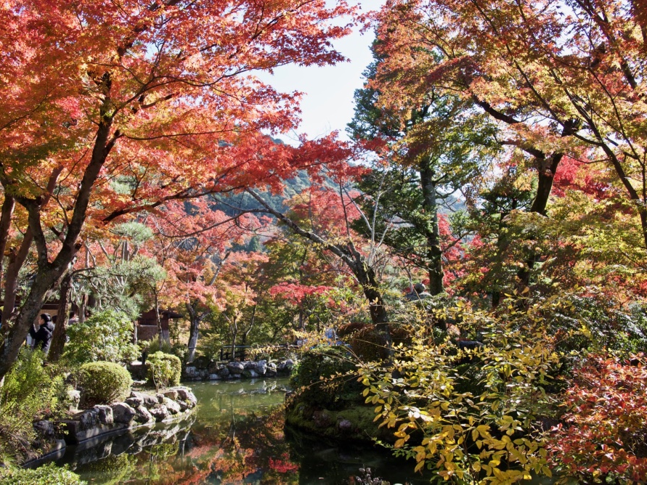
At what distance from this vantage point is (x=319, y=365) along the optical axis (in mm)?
8750

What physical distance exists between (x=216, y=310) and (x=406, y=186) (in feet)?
28.2

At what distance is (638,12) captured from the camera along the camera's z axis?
159 inches

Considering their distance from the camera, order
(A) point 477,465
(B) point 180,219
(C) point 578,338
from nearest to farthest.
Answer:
(A) point 477,465 → (C) point 578,338 → (B) point 180,219

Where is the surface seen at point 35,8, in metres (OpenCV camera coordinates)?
(-3.08, -2.51, 4.89)

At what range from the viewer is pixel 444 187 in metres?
13.1

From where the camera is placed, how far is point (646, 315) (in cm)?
616

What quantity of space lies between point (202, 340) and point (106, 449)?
14.4 meters

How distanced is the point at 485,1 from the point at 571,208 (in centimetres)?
307

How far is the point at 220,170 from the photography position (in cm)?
647

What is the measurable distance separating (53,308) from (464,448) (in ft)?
57.4

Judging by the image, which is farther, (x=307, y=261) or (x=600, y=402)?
(x=307, y=261)

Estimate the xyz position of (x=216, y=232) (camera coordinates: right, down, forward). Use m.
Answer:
(-3.93, -0.36, 16.84)

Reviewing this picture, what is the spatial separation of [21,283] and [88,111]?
6.85 metres

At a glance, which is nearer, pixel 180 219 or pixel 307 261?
pixel 180 219

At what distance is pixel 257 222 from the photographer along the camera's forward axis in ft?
65.9

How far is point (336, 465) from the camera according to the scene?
652 cm

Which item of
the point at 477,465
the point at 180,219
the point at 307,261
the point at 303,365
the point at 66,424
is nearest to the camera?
the point at 477,465

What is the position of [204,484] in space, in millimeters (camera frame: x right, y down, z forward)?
(-1477, 3002, 5708)

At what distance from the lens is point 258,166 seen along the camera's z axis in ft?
21.5

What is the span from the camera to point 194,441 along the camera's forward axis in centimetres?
786

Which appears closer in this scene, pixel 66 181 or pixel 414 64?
pixel 66 181

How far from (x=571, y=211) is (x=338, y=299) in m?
3.75
